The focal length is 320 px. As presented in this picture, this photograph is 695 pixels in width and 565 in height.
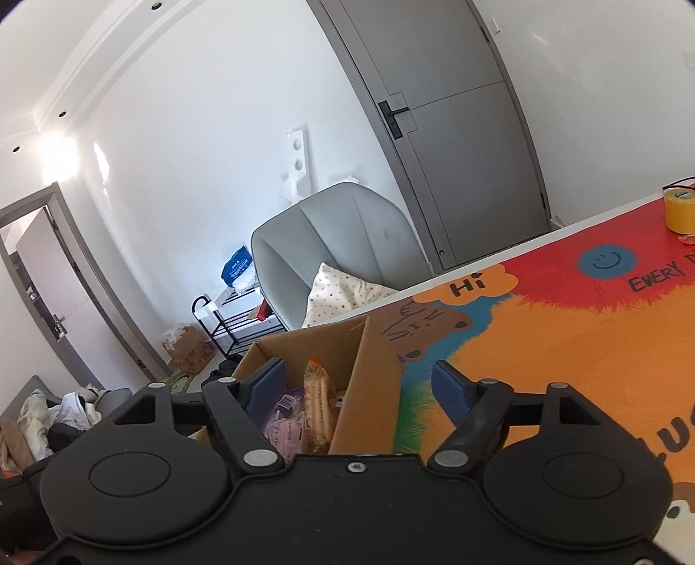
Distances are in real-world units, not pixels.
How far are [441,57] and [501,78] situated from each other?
1.212 feet

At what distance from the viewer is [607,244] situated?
1.242 ft

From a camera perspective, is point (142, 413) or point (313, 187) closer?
point (142, 413)

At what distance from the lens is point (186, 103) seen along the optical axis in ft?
5.327

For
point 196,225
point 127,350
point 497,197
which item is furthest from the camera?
point 127,350

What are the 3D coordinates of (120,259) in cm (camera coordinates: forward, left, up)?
(219.5, 198.6, 23.4)

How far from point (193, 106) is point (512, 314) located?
2.121 meters

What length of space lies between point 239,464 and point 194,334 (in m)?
2.654

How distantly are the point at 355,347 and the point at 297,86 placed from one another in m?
1.753

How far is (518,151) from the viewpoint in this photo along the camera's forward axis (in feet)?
5.337

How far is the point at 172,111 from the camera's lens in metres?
1.646

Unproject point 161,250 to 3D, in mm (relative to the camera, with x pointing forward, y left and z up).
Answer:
(2136, 1482, 274)

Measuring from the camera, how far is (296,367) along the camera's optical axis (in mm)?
374

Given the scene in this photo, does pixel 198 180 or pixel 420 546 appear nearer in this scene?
pixel 420 546

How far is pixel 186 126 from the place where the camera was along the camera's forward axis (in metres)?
1.696

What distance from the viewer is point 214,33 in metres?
1.399

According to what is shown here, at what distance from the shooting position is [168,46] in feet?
4.652

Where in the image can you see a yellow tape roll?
[680, 211]
